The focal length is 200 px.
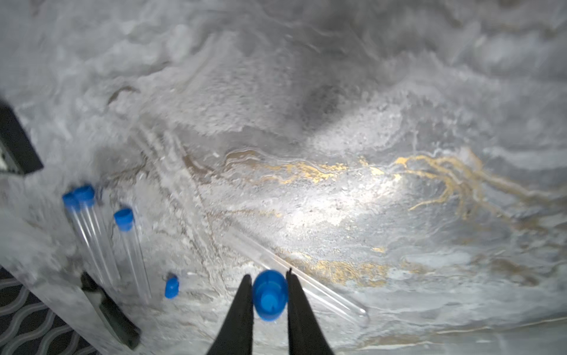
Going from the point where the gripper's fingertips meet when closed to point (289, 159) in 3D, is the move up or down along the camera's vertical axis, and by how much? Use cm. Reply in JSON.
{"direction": "up", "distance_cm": 6.1}

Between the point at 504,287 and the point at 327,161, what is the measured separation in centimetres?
14.9

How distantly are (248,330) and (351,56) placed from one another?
131 mm

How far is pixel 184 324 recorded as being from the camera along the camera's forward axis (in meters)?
0.29

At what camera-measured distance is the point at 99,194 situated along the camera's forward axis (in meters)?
0.23

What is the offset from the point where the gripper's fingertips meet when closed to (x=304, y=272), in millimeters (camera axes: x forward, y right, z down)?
(92, 27, 35)

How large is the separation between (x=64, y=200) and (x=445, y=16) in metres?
0.36

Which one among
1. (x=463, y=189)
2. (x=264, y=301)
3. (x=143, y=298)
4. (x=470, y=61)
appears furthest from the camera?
(x=143, y=298)

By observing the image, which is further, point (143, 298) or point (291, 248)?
point (143, 298)

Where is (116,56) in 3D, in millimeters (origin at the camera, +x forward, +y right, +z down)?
(156, -124, -86)

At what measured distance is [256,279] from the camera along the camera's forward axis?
0.09 metres

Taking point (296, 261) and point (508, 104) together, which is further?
point (296, 261)

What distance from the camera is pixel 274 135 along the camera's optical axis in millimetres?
142

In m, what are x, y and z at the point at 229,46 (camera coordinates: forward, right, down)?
(0.129, -0.029, -0.077)

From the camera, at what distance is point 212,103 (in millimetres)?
147

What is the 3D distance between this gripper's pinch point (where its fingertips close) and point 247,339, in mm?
33

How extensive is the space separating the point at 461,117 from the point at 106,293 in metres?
0.49

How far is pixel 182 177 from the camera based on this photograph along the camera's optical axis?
0.603 ft

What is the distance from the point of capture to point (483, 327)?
15.7cm

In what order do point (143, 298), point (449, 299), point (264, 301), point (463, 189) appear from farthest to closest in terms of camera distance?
point (143, 298)
point (449, 299)
point (463, 189)
point (264, 301)

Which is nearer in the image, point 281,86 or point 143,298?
point 281,86

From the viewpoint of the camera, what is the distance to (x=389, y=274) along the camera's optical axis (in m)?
0.16

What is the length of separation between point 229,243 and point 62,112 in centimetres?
20.5

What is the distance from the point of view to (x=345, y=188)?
0.470 ft

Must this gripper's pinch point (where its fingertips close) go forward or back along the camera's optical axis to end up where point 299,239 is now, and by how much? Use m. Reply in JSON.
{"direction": "forward", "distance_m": 0.077}

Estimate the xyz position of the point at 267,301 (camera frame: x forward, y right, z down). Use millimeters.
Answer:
(78, -3, 47)
